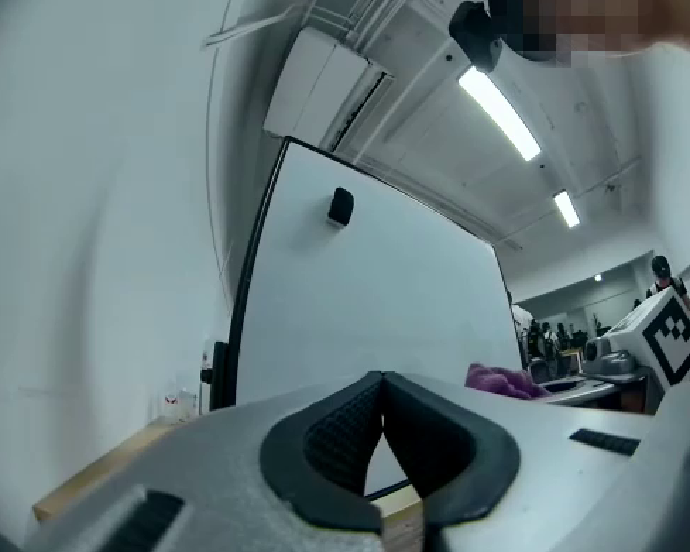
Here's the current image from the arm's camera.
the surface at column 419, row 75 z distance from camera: 1145mm.
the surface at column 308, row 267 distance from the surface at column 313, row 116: 1623mm.
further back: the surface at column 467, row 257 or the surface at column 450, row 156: The surface at column 450, row 156.
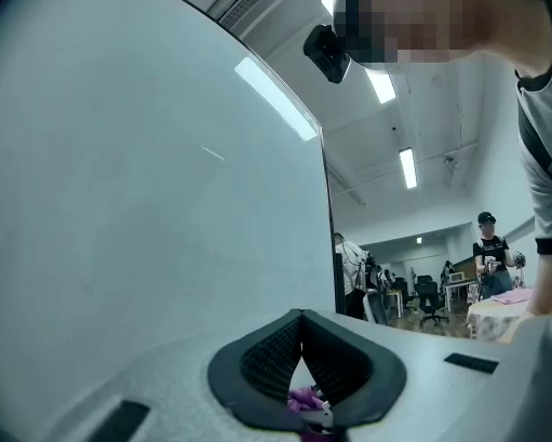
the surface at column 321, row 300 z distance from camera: 324mm.
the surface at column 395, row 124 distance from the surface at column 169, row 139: 3181mm.
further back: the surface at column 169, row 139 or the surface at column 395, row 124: The surface at column 395, row 124.
